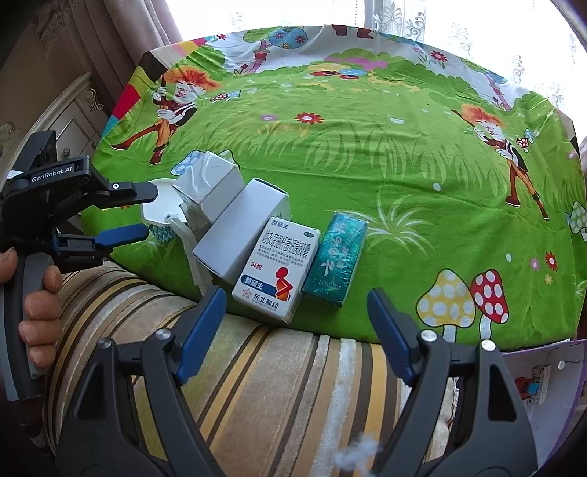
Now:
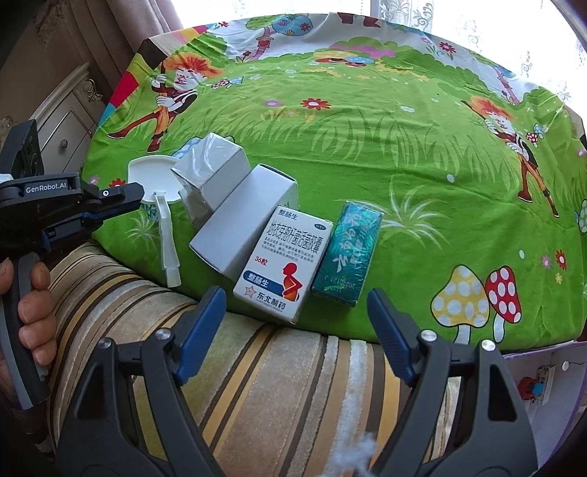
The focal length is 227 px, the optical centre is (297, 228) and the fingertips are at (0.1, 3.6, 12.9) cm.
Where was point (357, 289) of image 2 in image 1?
[343, 291]
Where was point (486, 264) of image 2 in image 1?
[471, 267]
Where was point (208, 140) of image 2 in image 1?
[205, 158]
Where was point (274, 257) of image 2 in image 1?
[267, 262]
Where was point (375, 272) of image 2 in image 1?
[363, 276]
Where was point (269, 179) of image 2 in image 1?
[262, 192]
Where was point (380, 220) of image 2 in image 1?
[365, 228]
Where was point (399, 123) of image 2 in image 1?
[388, 135]
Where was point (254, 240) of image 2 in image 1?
[250, 248]
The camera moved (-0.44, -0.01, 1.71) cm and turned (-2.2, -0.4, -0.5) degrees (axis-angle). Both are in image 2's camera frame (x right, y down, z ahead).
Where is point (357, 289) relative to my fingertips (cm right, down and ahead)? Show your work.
Match in image 1: (343, 291)
Lens distortion: too large to triangulate
Depth ≈ 13.7 cm
Right of the camera ≈ 3.9 cm
Down from the camera ≈ 3.9 cm
From the fingertips = (right, down, depth) - fingertips = (3.9, 3.9, 13.7) - (0.1, 3.6, 12.9) = (3.8, 0.3, 0.8) cm
Between the fingers? maybe
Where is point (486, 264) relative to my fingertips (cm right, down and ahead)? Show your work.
Match in image 1: (471, 267)
Lens distortion: too large to triangulate
Depth ≈ 15.2 cm
Right of the camera ≈ 17.4 cm
Down from the camera ≈ 3.3 cm
From the fingertips = (right, down, depth) - fingertips = (17.4, 3.3, 15.2) - (0.1, 3.6, 12.9) = (17.3, -0.3, 2.3) cm
Between the fingers? no
